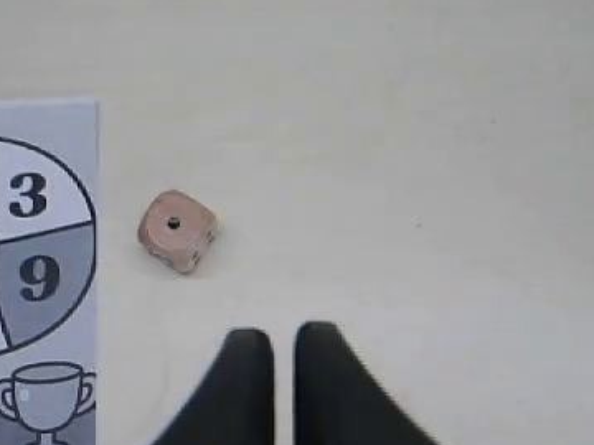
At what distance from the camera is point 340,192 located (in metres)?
0.407

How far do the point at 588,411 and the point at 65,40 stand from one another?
0.315 m

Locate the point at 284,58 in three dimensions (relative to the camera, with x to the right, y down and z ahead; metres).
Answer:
(-0.006, -0.086, 0.423)

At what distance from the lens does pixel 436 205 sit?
406 millimetres

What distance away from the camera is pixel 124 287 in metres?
0.391

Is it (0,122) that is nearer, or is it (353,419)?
(353,419)

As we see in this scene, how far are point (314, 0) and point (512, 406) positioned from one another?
22.7 centimetres

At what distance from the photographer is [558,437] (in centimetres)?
38.0

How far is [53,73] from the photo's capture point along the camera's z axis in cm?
41.6

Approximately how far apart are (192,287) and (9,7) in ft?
0.597

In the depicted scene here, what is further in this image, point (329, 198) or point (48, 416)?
point (329, 198)

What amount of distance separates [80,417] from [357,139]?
190 mm

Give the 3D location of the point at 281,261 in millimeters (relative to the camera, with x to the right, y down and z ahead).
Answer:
(-8, 19, 397)

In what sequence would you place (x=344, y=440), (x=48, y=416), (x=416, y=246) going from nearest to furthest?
(x=344, y=440), (x=48, y=416), (x=416, y=246)

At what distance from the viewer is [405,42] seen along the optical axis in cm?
42.8

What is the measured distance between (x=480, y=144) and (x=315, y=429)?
343 millimetres

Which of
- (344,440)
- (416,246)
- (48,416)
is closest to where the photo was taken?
(344,440)

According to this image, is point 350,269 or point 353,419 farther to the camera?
point 350,269

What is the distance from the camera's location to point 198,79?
419 mm

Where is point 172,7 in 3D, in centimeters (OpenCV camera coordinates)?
(-6.6, -11.5, 42.8)

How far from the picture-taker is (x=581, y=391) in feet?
1.265

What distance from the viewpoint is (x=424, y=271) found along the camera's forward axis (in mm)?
398

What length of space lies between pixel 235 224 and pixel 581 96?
18.9 centimetres
